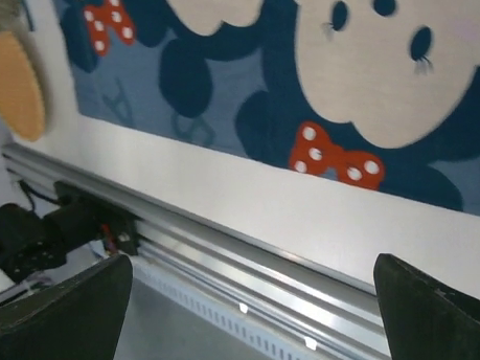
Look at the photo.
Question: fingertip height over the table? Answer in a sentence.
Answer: The drop is 168 millimeters.

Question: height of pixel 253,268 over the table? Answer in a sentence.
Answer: It's 0 millimeters up.

